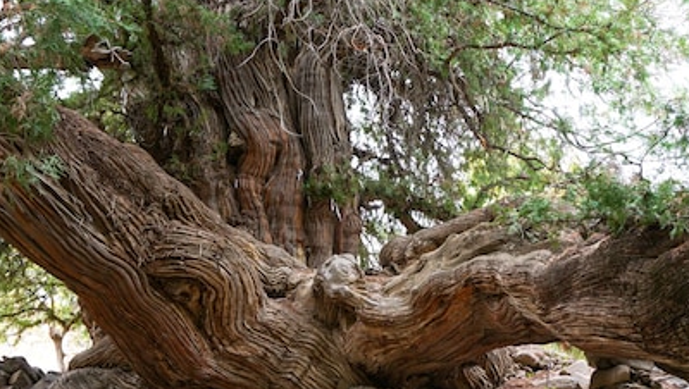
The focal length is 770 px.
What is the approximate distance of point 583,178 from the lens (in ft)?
15.4

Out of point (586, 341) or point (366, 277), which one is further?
point (366, 277)

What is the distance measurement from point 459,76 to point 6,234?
14.0ft

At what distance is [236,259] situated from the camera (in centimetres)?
609

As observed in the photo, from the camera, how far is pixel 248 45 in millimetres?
6902

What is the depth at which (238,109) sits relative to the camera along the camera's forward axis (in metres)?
7.86

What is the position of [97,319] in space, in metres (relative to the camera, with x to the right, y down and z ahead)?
(-1.92, 0.97, 6.08)

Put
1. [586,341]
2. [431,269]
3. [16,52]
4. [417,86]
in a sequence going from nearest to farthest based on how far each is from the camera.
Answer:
[16,52]
[586,341]
[431,269]
[417,86]

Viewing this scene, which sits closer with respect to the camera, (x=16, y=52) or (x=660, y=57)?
(x=16, y=52)

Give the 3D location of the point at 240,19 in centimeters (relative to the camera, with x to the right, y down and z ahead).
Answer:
(-100, -168, 744)

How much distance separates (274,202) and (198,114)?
119cm

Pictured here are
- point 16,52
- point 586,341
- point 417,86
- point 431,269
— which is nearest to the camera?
point 16,52

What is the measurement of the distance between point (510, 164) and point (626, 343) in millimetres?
3863

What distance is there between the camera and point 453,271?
555 centimetres

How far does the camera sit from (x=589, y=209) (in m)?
4.47

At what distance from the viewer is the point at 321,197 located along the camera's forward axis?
8.12 metres

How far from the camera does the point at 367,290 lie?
627 cm

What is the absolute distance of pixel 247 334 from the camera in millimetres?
6115

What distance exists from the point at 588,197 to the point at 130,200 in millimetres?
3288

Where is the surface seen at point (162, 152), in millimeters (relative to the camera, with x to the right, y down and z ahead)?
(-1818, -423, 7777)

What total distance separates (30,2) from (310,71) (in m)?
4.71

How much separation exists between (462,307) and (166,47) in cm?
344

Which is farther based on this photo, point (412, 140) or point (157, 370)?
point (412, 140)
